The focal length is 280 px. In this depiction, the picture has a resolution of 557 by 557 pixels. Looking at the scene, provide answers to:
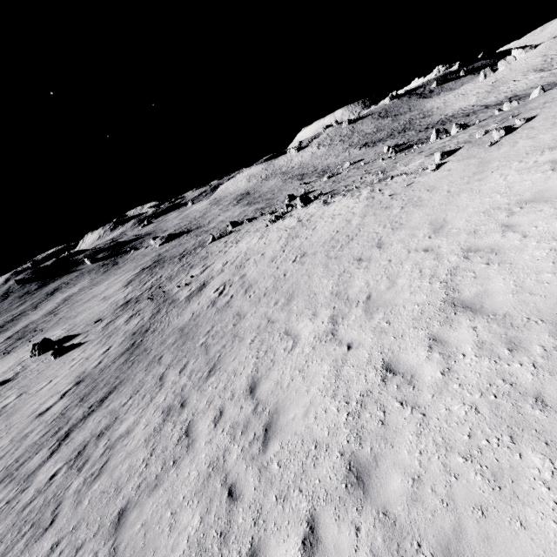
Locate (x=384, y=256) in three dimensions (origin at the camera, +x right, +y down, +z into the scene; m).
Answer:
(3.82, -0.80, 10.07)

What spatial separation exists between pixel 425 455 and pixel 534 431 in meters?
1.50

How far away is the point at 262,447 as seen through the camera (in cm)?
620

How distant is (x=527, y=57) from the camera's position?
6125cm

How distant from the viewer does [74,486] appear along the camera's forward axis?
8289 mm

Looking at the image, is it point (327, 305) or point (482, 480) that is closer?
point (482, 480)

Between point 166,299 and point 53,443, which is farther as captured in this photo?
point 166,299

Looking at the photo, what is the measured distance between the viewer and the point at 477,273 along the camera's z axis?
675 centimetres

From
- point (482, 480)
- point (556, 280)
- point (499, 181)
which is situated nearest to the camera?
point (482, 480)

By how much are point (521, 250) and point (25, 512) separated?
1535 cm

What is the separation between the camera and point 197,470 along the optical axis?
6.60 metres

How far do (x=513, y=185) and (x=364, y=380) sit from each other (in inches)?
312

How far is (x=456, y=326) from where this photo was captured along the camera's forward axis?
19.4 feet

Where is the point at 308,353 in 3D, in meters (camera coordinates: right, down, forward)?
(0.86, 2.16, 8.00)

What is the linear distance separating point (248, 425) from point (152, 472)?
2903mm

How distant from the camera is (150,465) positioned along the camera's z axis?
7.53 metres

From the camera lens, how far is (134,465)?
783 cm

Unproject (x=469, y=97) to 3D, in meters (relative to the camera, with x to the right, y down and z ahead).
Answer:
(46.22, -43.90, 67.38)

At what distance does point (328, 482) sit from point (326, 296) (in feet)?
19.9

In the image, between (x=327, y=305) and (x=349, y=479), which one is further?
(x=327, y=305)

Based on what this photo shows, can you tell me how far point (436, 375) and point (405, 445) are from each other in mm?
1446

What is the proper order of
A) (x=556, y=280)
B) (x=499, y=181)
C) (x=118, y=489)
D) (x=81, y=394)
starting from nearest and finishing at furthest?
(x=556, y=280) < (x=118, y=489) < (x=499, y=181) < (x=81, y=394)

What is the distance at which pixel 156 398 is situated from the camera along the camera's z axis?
10320 millimetres
